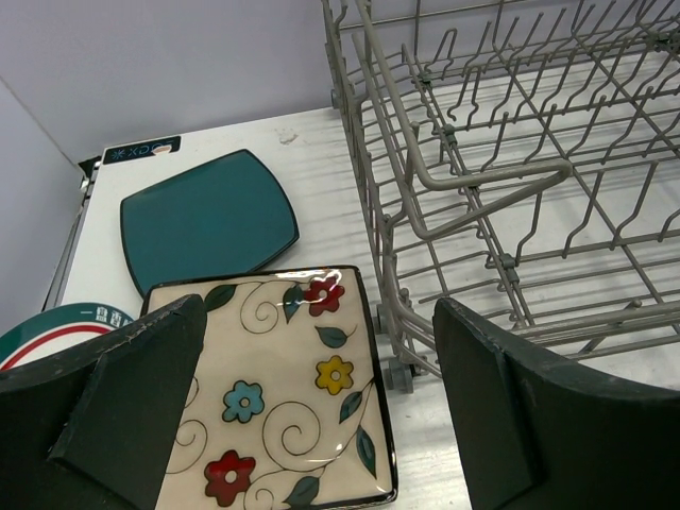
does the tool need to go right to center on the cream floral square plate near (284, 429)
No
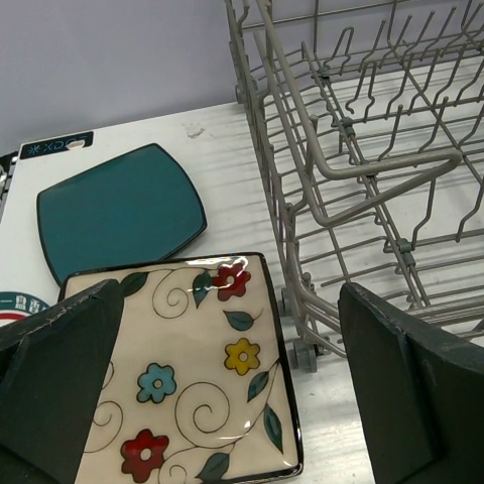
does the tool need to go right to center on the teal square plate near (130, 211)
No
